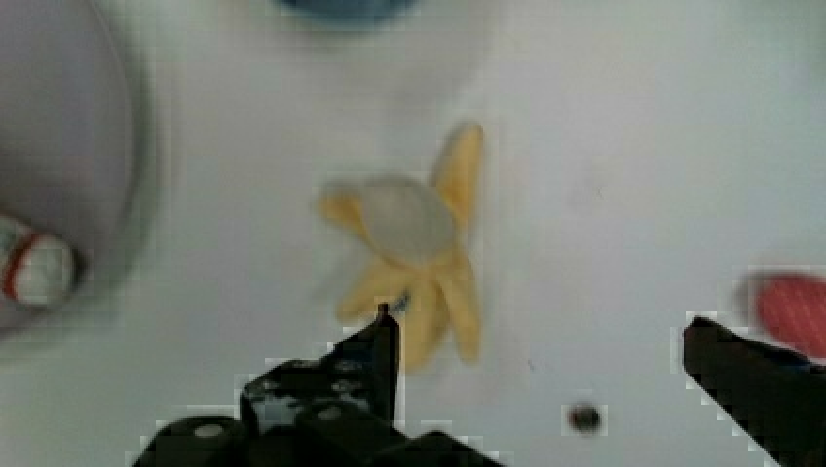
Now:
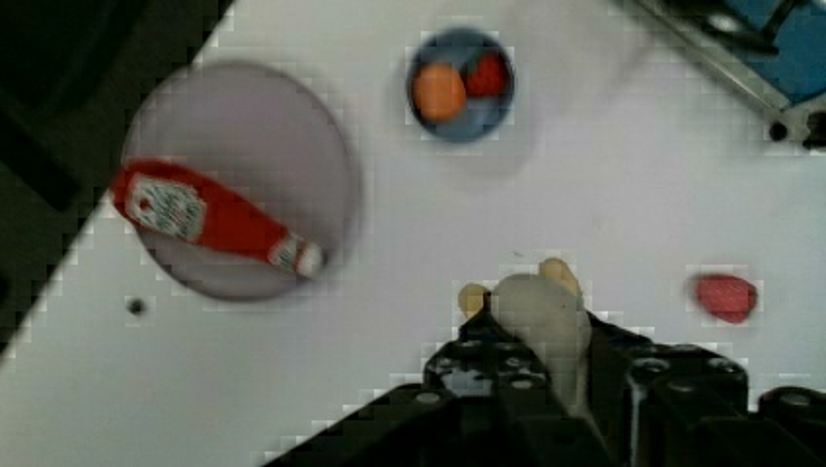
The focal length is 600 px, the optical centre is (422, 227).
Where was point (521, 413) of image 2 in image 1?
on the gripper
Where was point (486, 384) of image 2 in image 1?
on the gripper
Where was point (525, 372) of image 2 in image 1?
on the gripper
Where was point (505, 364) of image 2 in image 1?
on the gripper
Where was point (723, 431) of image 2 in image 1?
on the gripper
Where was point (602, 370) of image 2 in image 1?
on the gripper
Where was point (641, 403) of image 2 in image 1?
on the gripper
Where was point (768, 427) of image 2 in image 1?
on the gripper
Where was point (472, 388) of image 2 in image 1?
on the gripper
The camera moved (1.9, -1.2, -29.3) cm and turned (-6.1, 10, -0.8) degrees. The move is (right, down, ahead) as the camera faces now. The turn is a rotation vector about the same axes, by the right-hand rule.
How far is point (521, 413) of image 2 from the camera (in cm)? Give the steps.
Match in image 1: it moves with the camera, so can't triangulate
Depth ≈ 10.0 cm
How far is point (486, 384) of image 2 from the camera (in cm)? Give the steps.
Match in image 1: it moves with the camera, so can't triangulate
Depth ≈ 11.4 cm
